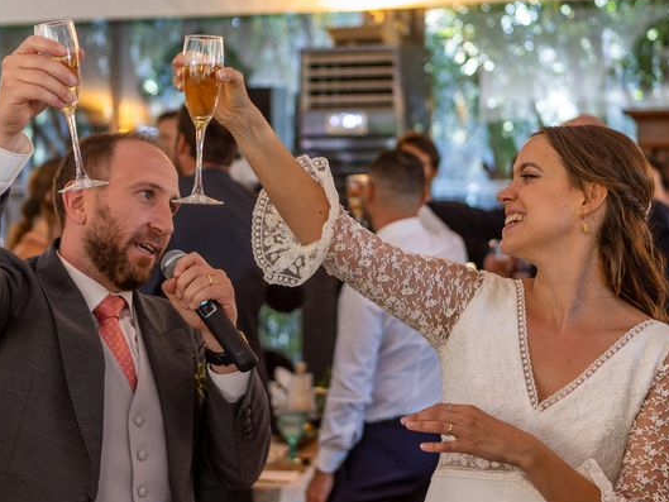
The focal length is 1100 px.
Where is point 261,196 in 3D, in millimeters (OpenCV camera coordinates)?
(-131, -97, 1976)

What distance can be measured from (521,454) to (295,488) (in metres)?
2.25

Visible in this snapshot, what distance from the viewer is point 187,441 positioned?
210 centimetres

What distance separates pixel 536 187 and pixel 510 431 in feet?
1.78

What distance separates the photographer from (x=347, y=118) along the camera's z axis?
7.56 meters

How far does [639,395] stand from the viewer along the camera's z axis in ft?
6.53

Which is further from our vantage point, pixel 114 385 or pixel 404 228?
pixel 404 228

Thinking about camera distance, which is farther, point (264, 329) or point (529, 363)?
point (264, 329)

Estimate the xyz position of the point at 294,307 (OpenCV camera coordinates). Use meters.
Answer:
(-0.15, 0.21, 4.13)

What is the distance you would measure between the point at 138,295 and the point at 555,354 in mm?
840

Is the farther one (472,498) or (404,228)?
(404,228)

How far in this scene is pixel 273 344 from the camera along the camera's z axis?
26.7 ft

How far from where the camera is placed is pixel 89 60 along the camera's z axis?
341 inches

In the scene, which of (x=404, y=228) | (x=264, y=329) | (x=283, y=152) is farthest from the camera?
(x=264, y=329)

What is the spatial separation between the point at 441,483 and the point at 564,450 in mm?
241

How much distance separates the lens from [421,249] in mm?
3886

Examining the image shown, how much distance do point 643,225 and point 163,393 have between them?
0.99 metres

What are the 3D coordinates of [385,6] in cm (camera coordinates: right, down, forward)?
(36, -174, 789)

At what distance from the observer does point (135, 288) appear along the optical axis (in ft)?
6.92

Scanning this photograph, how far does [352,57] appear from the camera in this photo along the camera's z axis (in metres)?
7.59

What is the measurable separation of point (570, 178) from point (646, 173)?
0.56ft

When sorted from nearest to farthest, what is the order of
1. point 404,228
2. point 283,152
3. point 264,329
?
point 283,152 < point 404,228 < point 264,329

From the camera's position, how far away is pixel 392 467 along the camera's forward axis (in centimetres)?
376
